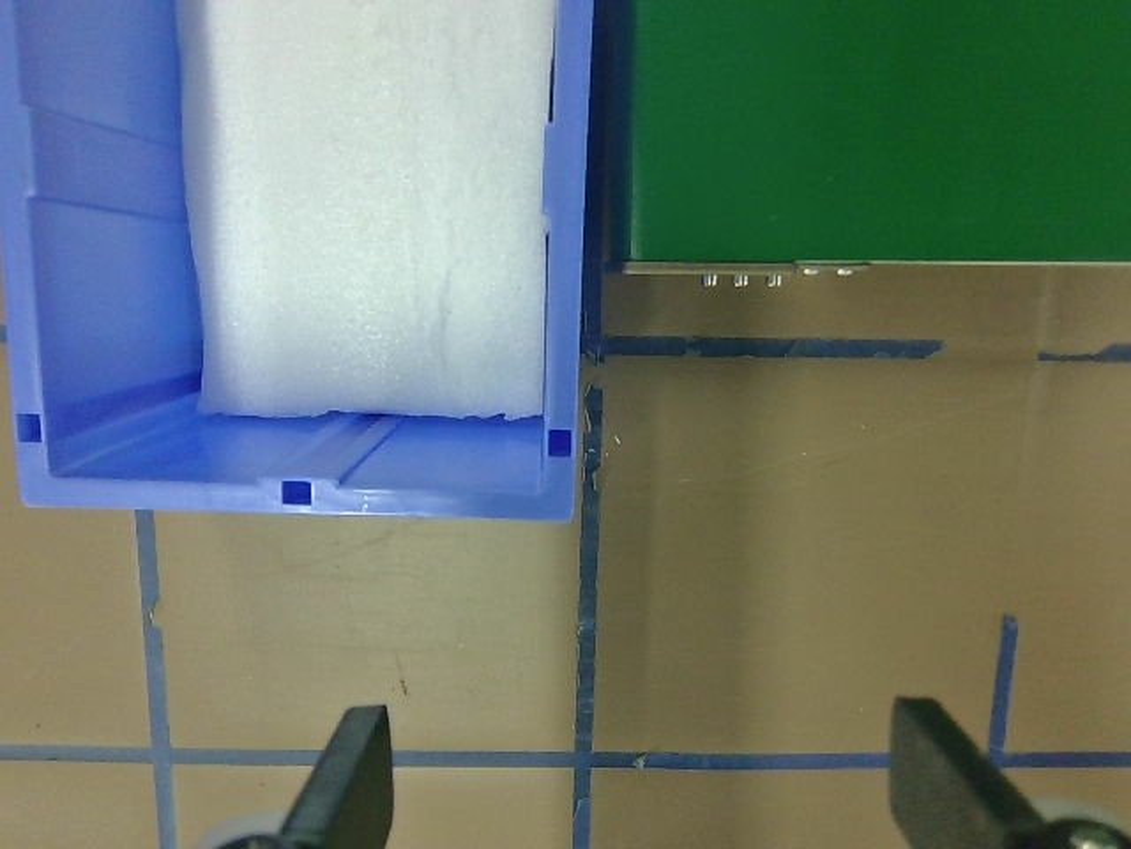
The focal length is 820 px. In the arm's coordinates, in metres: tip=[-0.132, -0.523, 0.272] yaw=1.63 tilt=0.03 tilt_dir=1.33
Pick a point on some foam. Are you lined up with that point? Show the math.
Foam: pixel (363, 133)
Spot straight below the gripper: (582, 470)
Gap right in the image ≈ -0.099 m
Gap up in the image ≈ 0.166 m
Image right, in the arm's axes = (cos(yaw), sin(yaw)) = (cos(1.63), sin(1.63)) = (-0.059, 0.998)
Image up, in the arm's axes = (-sin(yaw), cos(yaw)) = (-0.998, -0.059)
Move = gap right * image right + gap up * image up = -0.099 * (-0.059, 0.998) + 0.166 * (-0.998, -0.059) = (-0.160, -0.109) m
Target = tip + move = (-0.132, -0.523) + (-0.160, -0.109) = (-0.292, -0.632) m
Length of the move = sqrt((-0.160)^2 + (-0.109)^2) = 0.194 m
Lined up (within 0.02 m)? 0.194 >= 0.02, so no
